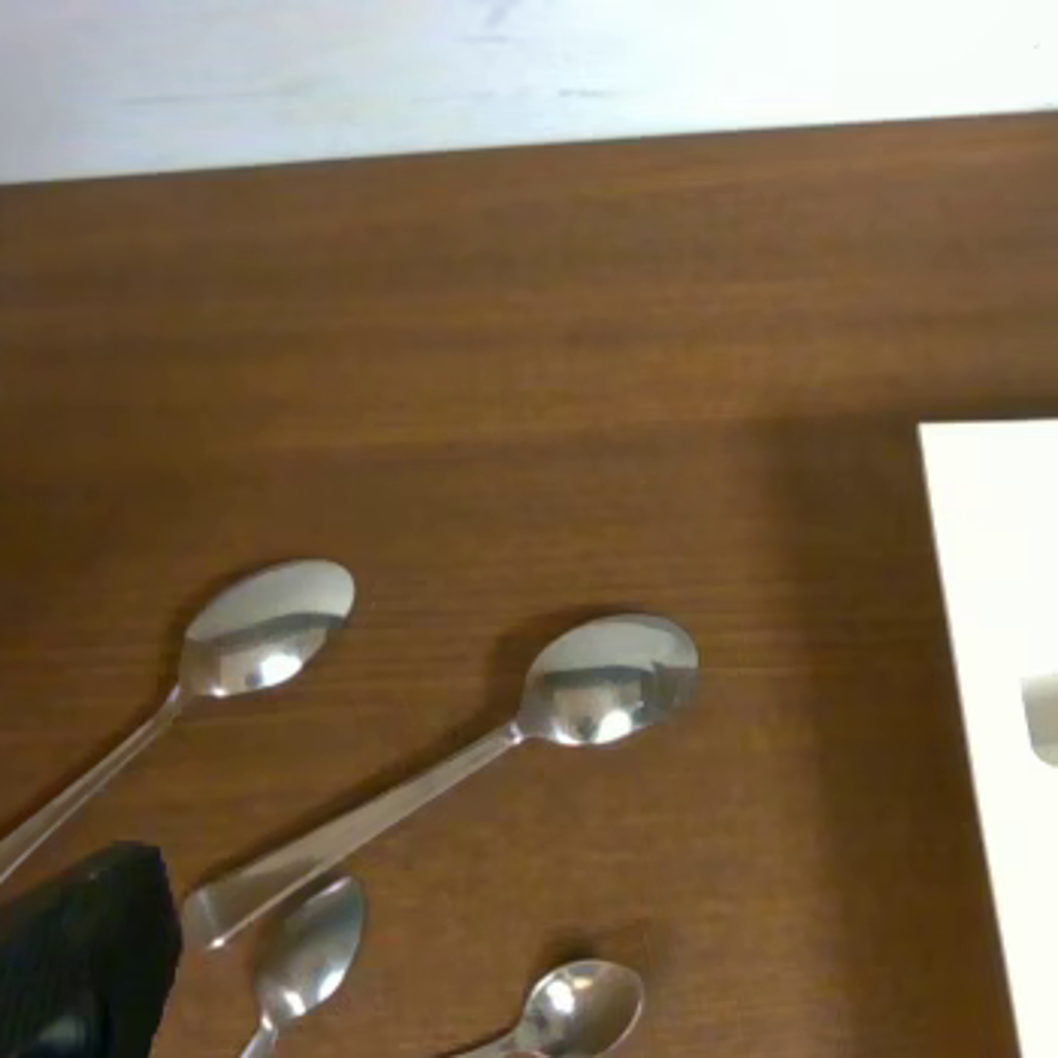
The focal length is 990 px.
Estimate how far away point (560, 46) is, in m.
0.400
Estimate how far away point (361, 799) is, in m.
0.326
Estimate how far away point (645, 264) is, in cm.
41.3
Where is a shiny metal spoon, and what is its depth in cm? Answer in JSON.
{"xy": [309, 962], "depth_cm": 30.3}
